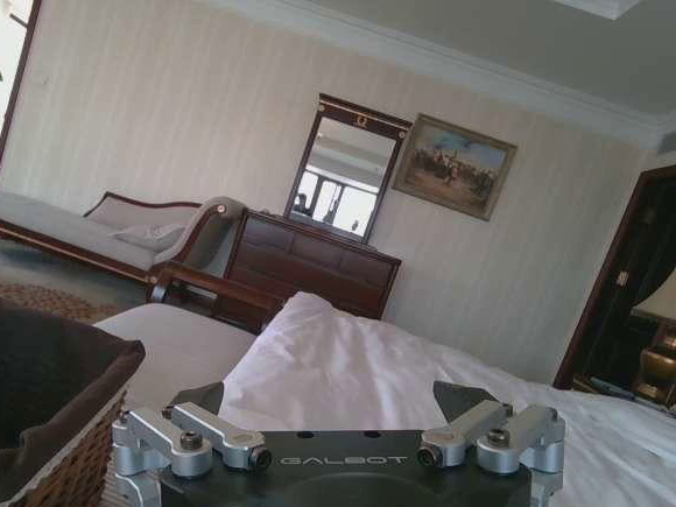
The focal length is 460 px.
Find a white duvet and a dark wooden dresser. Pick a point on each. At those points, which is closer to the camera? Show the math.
White duvet: at (315, 350), depth ≈ 99.0 cm
Dark wooden dresser: at (283, 256), depth ≈ 315.9 cm
Comparison: 99.0 < 315.9
Closer to the camera: white duvet
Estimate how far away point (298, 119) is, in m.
3.530
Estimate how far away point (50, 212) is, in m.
3.113
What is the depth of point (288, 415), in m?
0.592
